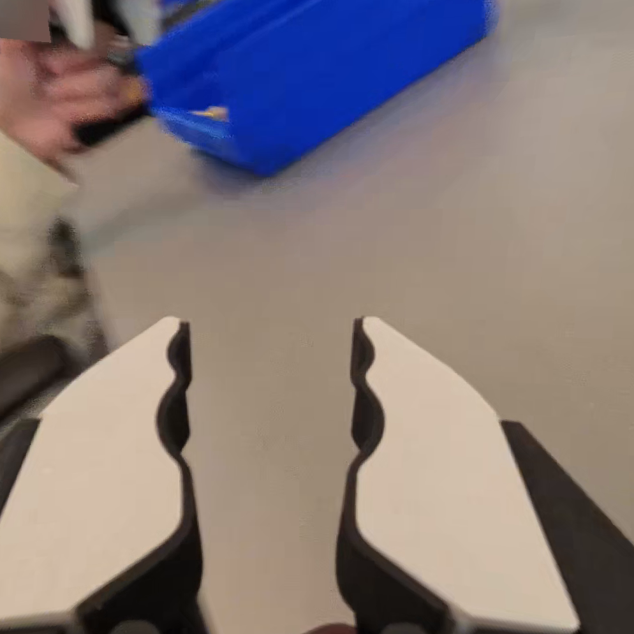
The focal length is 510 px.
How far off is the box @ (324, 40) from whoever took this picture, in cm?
The box @ (324, 40) sits about 42.1 cm away.
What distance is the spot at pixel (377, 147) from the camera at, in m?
0.427 m.
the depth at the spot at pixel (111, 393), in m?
It's roughly 0.094 m from the lens.
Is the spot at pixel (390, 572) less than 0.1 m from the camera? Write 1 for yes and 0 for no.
1
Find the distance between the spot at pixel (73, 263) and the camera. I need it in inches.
The camera is 19.1 in from the spot at pixel (73, 263).
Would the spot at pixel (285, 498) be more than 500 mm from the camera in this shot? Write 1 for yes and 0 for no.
0
